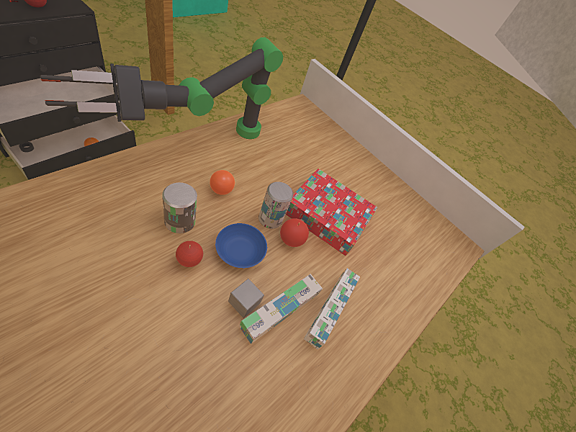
is the box at column 331, row 309 closer than 50 cm to the camera
No

From this vantage point, how far off is the can at column 275, row 204? A rough figure will do. Reply in plain English.
It's about 78 cm away.

Looking at this photo, is the surface at column 19, row 17 farther from the camera than the surface at column 178, row 257?
Yes

what is distance of the cube at column 245, row 298 to the camera
A rough figure will do. Reply in plain English.
Around 68 cm.

If you measured straight from the cube at column 245, row 298 to the surface at column 509, row 414 with a ruler, what would you get? A rough figure will do. Reply in plain English.
Around 147 cm.

What distance separates the surface at column 67, row 1 from the camera? A rough figure will do. Reply in plain English.
Around 137 cm.

So how far away from us is the surface at column 29, row 258 in this picture? A rough figure will do. Reply in plain English.
I'd estimate 66 cm.

